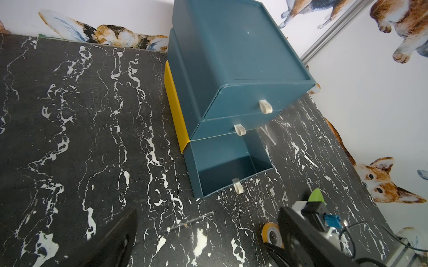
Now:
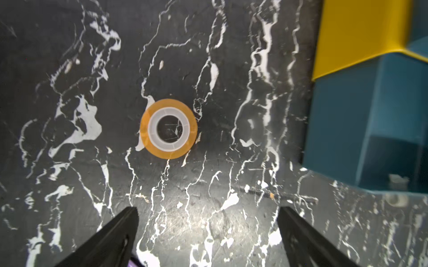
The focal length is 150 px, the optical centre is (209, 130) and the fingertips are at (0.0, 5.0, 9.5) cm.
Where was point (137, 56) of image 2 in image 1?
[76, 189]
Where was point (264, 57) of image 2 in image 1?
[153, 154]
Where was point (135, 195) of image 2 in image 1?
out of view
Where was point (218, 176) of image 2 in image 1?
[147, 232]
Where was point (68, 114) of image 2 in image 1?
[31, 248]
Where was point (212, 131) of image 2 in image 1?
[135, 207]
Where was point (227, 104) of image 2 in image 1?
[139, 188]
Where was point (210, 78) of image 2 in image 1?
[125, 179]
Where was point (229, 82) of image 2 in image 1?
[137, 176]
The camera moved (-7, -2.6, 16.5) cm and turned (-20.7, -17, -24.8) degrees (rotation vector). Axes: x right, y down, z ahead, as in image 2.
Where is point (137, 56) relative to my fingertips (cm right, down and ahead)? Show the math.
In image 1: (76, 189)
Lens distortion: small, but non-square pixels can throw off triangulation
Depth ≈ 14.5 cm
Right of the camera ≈ -6.9 cm
Down from the camera ≈ -6.7 cm
Offset = (right, down, depth) - fingertips = (-6.9, -6.7, 14.5) - (0.0, 5.0, 9.5) = (-6.9, -11.7, 5.0) cm
Between the fingers? no
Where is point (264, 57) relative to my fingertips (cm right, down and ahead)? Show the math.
In image 1: (153, 154)
Lens distortion: small
Corrected for the turn = (153, 154) rotated by (20.7, 17, 24.8) degrees = (205, 85)
Parallax in x = 205 - 264 = -59 px
Pixels from centre = 205 - 209 = -4 px
Depth = (focal length · move right - pixels from centre · move ahead) / parallax = (150 · (-7) - (-4) · 16.5) / (-59) = (-1050 - (-66)) / (-59) = -984 / (-59) = 16.7 cm
Right of the camera ≈ 6.2 cm
Down from the camera ≈ -7.6 cm
Offset = (right, down, depth) - fingertips = (6.2, -7.6, 16.7) - (0.0, 5.0, 9.5) = (6.2, -12.6, 7.2) cm
Between the fingers? no
